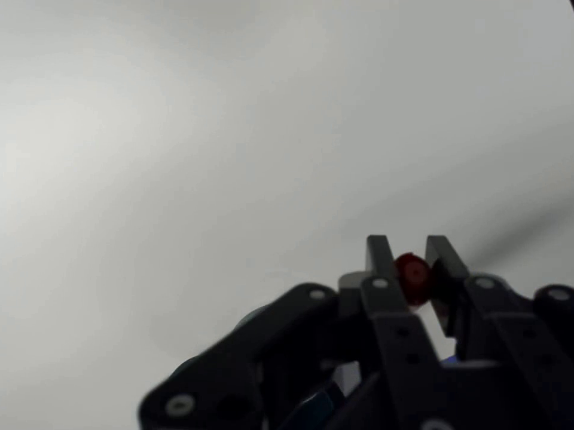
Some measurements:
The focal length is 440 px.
Input: Work out how far the spot at (408,230) is from the camera's viewpoint. Roughly is fine.
Output: 344 mm
Input: How far from the camera would you say the spot at (332,183) is? Roughly is fine.
Output: 341 mm
Input: What's the camera depth reading for the spot at (440,99)? Roughly is fine.
Output: 321 mm
Input: From this vantage point, how far off is the spot at (142,175)? Roughly is fine.
Output: 352 mm
Input: how far away is the spot at (181,100) from the camera in this shot
Roughly is fine.
Output: 337 mm
Input: What is the direct line distance between the spot at (181,100) and the spot at (332,183)? Roughly is fine.
Output: 129 mm
